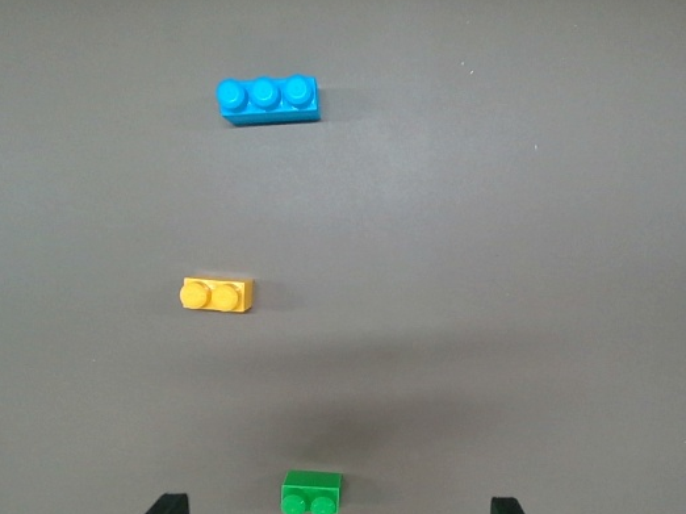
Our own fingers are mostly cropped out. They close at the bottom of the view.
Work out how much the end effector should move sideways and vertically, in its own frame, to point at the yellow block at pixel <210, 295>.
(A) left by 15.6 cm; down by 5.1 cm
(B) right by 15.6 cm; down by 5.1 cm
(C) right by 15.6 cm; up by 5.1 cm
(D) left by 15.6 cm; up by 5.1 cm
(D) left by 15.6 cm; up by 5.1 cm
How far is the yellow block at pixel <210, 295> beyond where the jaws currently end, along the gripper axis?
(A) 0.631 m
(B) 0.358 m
(B) 0.358 m
